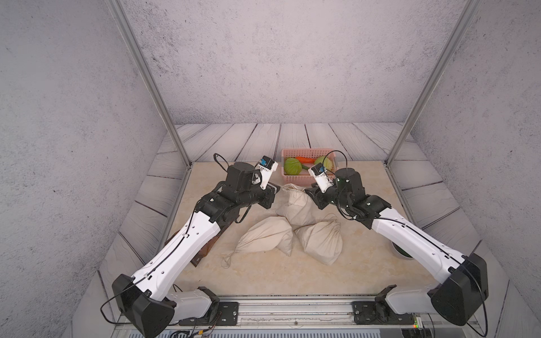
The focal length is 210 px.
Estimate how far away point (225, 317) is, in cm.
73.7
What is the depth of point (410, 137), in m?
1.078
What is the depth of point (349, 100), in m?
0.991
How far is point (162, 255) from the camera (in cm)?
42.8
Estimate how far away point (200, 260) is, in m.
0.865
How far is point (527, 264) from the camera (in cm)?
57.8
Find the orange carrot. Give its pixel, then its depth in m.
(301, 159), 1.231 m
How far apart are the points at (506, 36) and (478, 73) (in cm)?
10.8
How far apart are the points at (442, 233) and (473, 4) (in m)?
0.830
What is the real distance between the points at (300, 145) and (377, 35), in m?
0.578
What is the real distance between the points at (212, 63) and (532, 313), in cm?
129.5
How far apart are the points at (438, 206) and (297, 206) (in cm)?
61.3
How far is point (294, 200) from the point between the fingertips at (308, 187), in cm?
6.9
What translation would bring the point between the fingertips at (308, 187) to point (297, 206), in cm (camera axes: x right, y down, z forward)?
-3.6, 7.2, 1.2
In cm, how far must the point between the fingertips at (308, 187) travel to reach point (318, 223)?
17.7
